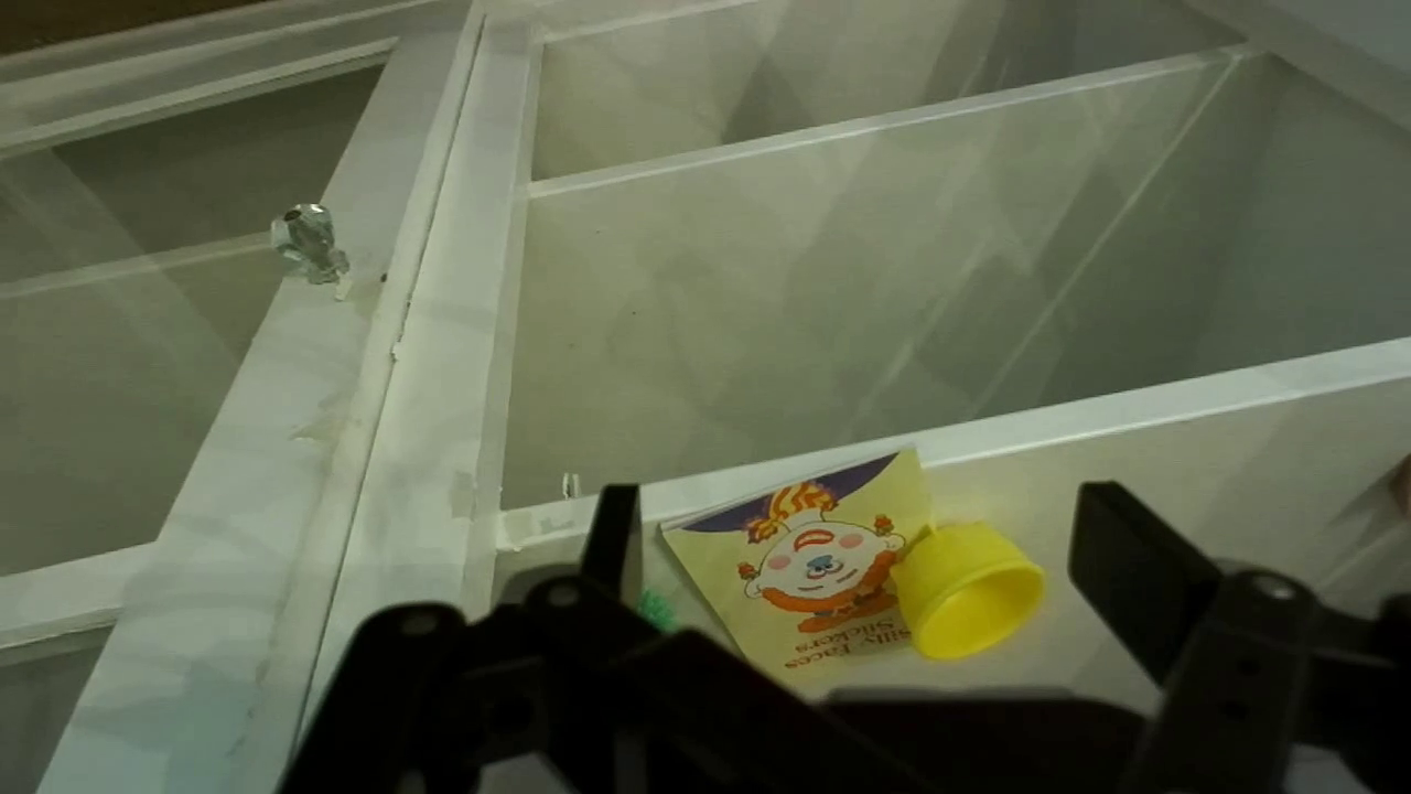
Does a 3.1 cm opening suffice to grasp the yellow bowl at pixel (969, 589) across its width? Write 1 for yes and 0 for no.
0
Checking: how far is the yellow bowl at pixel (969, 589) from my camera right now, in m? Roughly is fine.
approximately 0.33 m
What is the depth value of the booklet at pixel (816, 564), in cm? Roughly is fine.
approximately 34 cm
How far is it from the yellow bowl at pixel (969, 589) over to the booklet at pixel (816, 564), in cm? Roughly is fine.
approximately 6 cm
